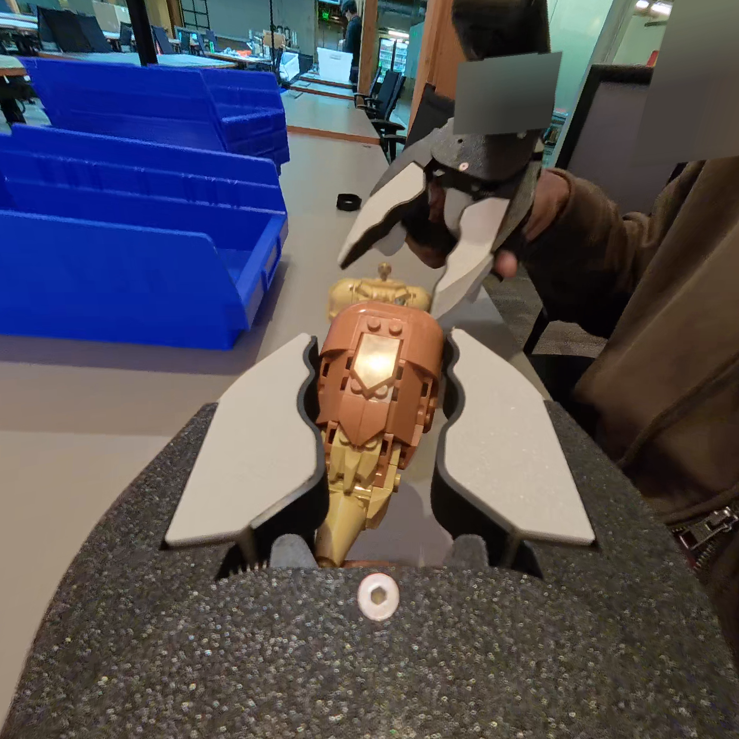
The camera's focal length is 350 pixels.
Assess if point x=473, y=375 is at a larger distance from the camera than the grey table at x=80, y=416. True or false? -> False
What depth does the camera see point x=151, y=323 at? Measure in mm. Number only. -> 268
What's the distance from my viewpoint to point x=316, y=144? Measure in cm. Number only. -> 135.6
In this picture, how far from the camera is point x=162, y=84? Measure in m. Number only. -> 0.460
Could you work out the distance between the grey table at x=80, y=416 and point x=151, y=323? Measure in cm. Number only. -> 7.8
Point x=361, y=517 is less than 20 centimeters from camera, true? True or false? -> True
